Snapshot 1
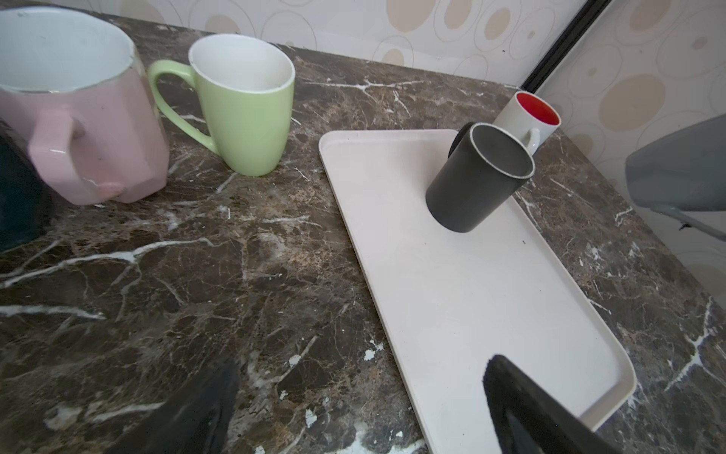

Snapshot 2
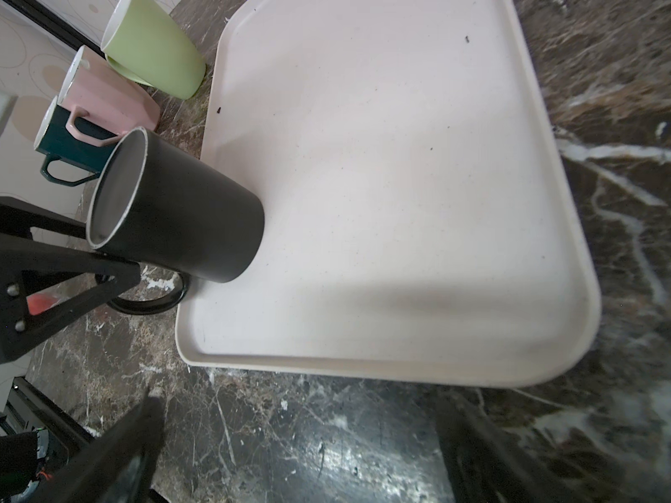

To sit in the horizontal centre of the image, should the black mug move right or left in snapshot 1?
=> Left.
